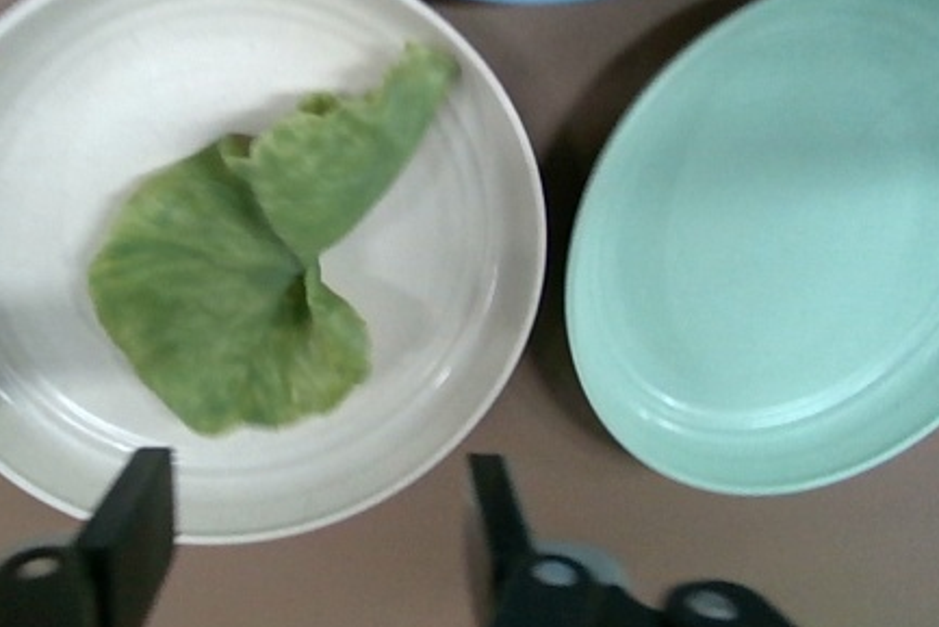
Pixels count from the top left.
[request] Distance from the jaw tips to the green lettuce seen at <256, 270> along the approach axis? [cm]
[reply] 11 centimetres along the approach axis.
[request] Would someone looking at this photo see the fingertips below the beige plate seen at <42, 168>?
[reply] Yes.
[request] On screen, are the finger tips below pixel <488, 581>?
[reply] No.
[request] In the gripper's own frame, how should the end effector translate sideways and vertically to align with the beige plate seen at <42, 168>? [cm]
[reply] To center the beige plate seen at <42, 168> on the tool axis, the gripper moves 9 centimetres left and 6 centimetres up.
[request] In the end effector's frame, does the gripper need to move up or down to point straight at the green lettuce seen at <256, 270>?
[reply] To aim directly at the green lettuce seen at <256, 270>, the end effector must shift, in its own frame, up.
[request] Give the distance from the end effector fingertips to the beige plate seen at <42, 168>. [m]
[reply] The beige plate seen at <42, 168> is 0.14 metres away.
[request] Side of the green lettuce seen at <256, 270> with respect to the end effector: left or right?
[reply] Confirmed: left.
